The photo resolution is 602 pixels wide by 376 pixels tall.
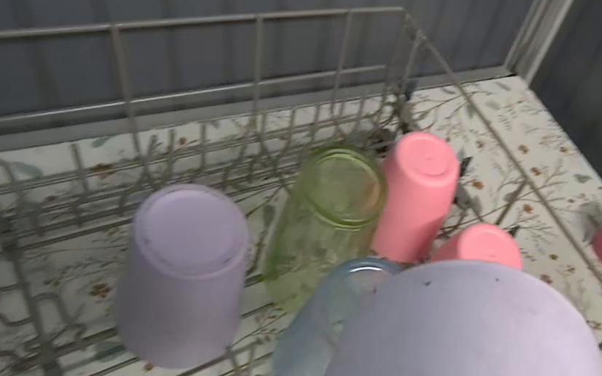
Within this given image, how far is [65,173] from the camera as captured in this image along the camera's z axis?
55.7 centimetres

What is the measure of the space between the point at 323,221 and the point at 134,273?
113 millimetres

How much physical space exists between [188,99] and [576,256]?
1.642ft

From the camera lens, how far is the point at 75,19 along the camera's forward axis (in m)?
0.55

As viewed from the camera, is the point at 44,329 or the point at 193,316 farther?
the point at 44,329

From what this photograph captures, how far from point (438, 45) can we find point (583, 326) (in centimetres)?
69.2

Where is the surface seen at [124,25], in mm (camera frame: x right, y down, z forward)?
(-150, -136, 558)

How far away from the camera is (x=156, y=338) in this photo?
1.198 feet

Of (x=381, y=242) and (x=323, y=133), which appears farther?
(x=323, y=133)

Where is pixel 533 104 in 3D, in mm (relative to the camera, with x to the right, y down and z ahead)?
(369, -131, 740)

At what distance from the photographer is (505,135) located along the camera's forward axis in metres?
0.69

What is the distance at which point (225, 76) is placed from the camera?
647 millimetres

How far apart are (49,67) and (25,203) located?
0.410 ft

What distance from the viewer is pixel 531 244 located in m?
0.56

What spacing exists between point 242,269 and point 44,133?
334 mm

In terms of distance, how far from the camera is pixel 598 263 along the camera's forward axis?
0.55m

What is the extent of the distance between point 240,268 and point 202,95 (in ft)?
1.18

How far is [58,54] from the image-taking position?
0.57 m

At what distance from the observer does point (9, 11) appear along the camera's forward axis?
529 millimetres

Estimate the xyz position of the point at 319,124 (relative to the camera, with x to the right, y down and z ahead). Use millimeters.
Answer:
(29, -71, 641)

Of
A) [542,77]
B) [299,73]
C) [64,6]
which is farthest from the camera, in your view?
[542,77]

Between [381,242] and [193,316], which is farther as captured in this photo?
[381,242]

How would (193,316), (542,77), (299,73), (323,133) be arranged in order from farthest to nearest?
1. (542,77)
2. (299,73)
3. (323,133)
4. (193,316)
